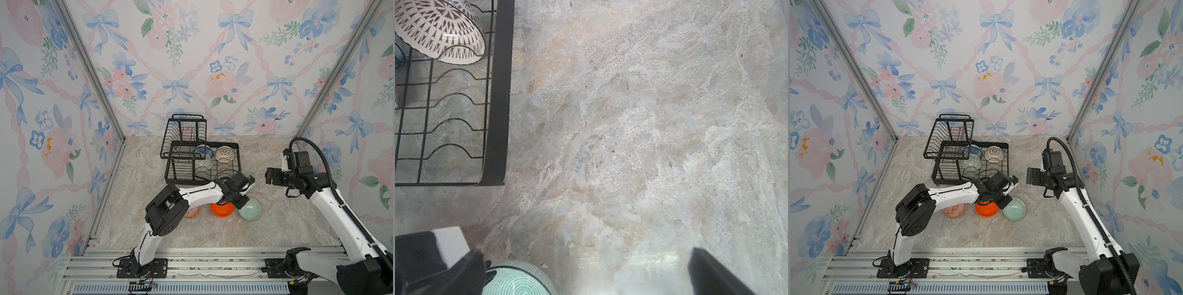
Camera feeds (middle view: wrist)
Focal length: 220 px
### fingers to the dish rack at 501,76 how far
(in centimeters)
26.8 centimeters.

